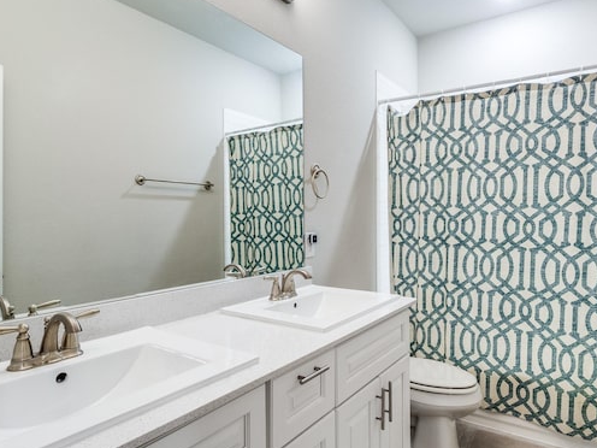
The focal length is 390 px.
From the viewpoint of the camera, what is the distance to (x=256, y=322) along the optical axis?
1.28 m

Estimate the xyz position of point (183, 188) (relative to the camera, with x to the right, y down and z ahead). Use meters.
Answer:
(-0.40, -0.12, 1.38)

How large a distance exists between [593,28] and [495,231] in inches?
61.9

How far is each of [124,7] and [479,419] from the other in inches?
99.8

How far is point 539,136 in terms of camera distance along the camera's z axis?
197 centimetres

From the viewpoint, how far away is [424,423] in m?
1.93

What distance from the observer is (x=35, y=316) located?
998 mm

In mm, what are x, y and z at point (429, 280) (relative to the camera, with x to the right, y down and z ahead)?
(775, 332, 2307)

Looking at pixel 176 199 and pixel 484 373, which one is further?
pixel 484 373

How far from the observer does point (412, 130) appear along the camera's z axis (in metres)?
2.36

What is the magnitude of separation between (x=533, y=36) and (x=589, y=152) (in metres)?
1.25

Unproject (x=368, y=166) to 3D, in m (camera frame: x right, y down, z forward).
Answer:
(0.45, -0.36, 2.49)

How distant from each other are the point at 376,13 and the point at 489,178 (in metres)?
1.28

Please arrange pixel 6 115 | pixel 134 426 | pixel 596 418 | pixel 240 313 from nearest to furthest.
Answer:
pixel 134 426 → pixel 6 115 → pixel 240 313 → pixel 596 418

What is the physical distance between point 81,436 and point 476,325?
206cm

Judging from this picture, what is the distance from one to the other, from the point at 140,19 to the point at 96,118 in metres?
0.36

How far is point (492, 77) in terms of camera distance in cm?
283

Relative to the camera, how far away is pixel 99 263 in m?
1.14

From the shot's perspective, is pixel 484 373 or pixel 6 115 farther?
pixel 484 373

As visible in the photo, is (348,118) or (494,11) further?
(494,11)

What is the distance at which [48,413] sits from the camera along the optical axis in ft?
2.74

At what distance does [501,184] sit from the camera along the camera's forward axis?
2.07 metres

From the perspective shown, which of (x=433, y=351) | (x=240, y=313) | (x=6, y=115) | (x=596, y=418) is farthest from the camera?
(x=433, y=351)
